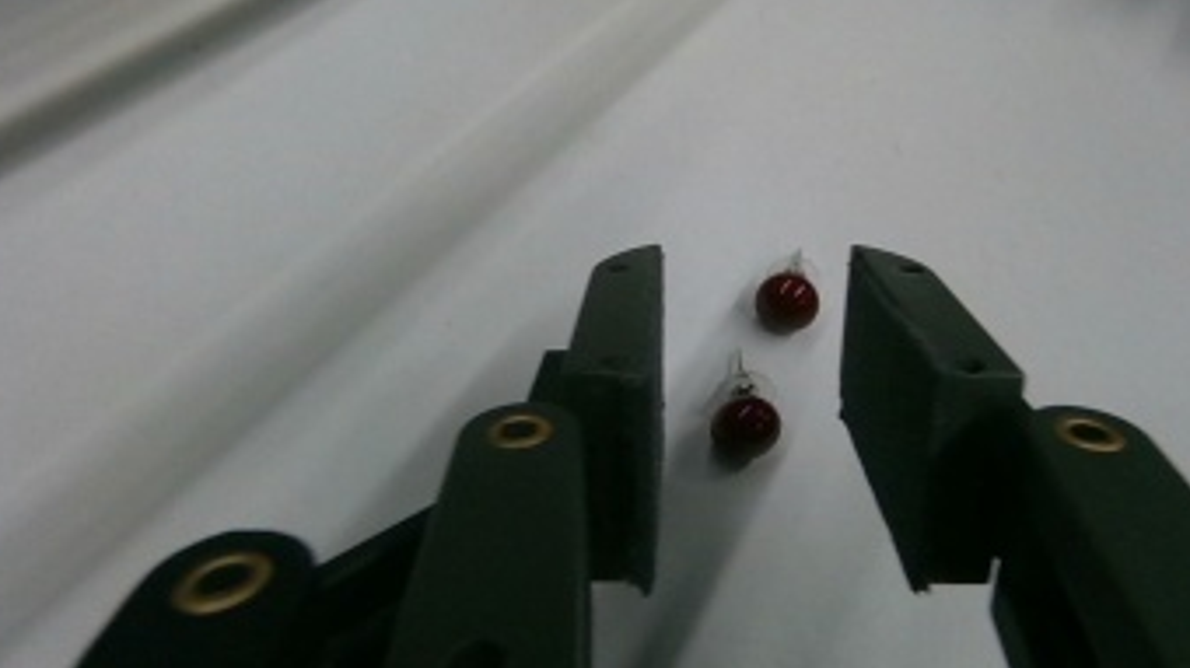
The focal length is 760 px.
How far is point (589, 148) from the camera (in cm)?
16.0
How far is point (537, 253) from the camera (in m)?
0.143
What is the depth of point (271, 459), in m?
0.115
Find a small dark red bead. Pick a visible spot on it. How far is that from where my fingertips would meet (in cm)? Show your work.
Where the fingertips would meet: pixel (754, 313), depth ≈ 11.4 cm
Small dark red bead: pixel (747, 424), depth ≈ 12.4 cm
Forward = object depth - fingertip depth = 12.4 - 11.4 = 1.0 cm
Right of the fingertips ≈ 0.0 cm
Down from the fingertips ≈ 1.9 cm
Straight-line distance = √(forward² + right² + down²) = √(1.0² + 0.0² + 1.9²) = 2.1 cm
